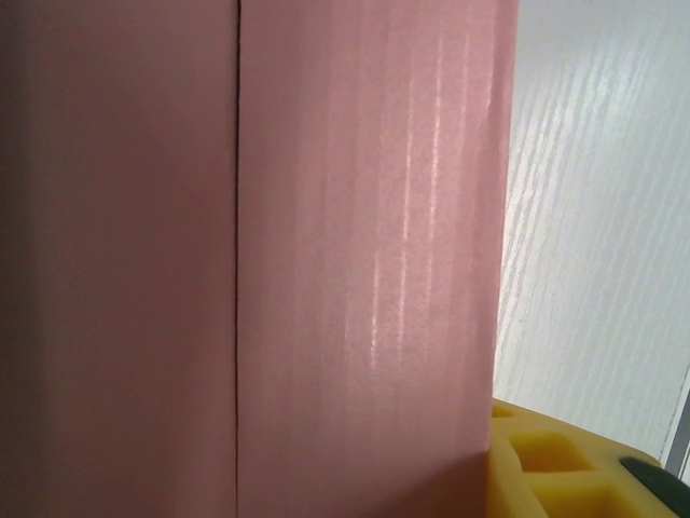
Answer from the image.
Operator: Give the depth of the pink card near (366, 269) relative to the camera. Measure in cm.
Robot: The distance between the lens and the pink card near (366, 269) is 5.8 cm.
Operator: Give the depth of pixel (421, 464) relative to the camera. Measure in cm.
Robot: The distance between the lens and pixel (421, 464) is 6.1 cm.
Operator: Give the depth of pixel (98, 84) relative to the camera. Measure in cm.
Robot: The distance between the lens and pixel (98, 84) is 5.0 cm.
Operator: Give the depth of pixel (610, 172) relative to the camera. Measure in cm.
Robot: The distance between the lens and pixel (610, 172) is 16.3 cm.
Operator: Give the depth of pixel (389, 120) relative to the camera. Measure in cm.
Robot: The distance between the lens and pixel (389, 120) is 5.6 cm.
Operator: Give the depth of pixel (353, 481) relative to the camera. Measure in cm.
Robot: The distance between the lens and pixel (353, 481) is 6.0 cm.
